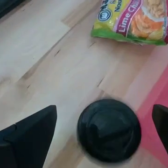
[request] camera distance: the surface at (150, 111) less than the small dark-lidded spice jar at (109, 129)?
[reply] nope
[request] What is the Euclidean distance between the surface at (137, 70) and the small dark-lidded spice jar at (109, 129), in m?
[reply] 0.164 m
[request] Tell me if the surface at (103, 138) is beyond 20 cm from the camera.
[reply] nope
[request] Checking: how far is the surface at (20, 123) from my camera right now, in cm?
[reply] 7.6 cm
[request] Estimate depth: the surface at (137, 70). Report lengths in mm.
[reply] 236 mm
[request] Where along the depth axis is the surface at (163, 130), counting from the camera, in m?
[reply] 0.090 m
